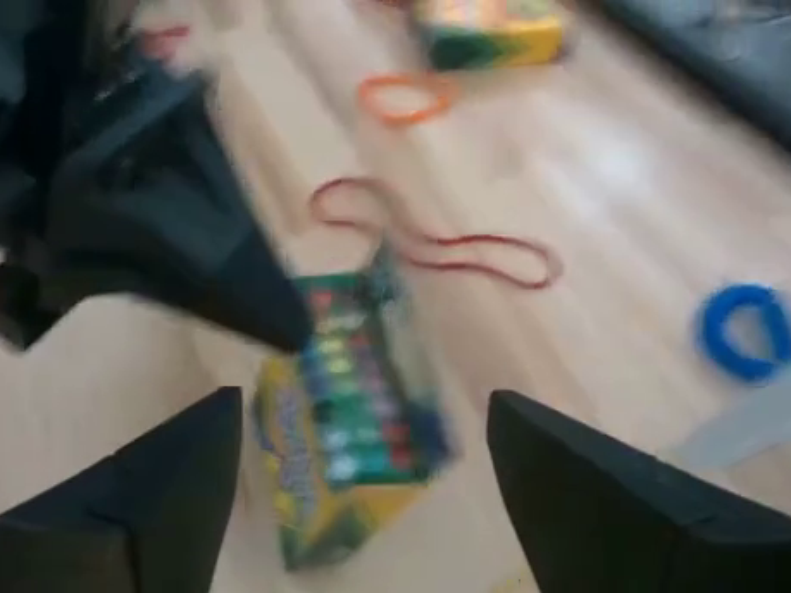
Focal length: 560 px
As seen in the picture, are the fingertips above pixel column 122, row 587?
Yes.
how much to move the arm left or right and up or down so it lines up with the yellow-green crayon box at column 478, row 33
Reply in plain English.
That's 9.9 cm to the right and 10.4 cm up.
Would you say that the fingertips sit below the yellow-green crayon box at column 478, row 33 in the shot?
Yes.
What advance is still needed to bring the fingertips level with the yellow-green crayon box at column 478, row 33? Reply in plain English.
34.3 cm in the pointing direction.
